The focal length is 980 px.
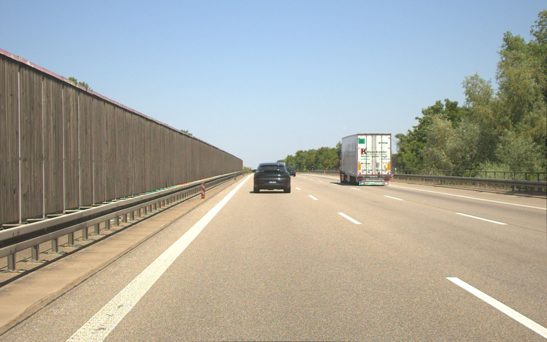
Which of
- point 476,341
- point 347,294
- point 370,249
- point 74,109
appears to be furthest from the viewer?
point 74,109

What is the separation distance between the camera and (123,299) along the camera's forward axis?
11.0m

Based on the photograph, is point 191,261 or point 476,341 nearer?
point 476,341

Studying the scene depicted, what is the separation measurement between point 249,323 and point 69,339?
1805mm

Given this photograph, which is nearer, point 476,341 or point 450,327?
point 476,341

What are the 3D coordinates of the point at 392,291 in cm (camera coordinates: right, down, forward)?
(149, 152, 1206)

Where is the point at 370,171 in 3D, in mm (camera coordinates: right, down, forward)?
(7376, 299, 72757)

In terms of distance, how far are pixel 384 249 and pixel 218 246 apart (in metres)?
3.11

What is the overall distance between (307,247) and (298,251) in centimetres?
68

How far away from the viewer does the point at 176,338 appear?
28.1ft

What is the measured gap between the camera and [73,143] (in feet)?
71.9

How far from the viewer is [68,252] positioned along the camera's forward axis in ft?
50.7

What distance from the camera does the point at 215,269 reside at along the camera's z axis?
14.4m

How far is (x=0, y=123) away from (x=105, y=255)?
2.81 metres

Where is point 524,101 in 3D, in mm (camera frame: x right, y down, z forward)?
(18379, -4773, 70850)

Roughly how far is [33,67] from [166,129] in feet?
78.4

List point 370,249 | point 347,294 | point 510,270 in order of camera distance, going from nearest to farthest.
1. point 347,294
2. point 510,270
3. point 370,249

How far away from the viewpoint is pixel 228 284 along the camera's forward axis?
12525 millimetres

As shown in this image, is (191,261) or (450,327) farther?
(191,261)

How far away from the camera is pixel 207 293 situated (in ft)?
38.2

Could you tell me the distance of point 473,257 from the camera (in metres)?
16.6

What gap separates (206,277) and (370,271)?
2498 mm

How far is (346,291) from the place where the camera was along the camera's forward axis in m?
11.9
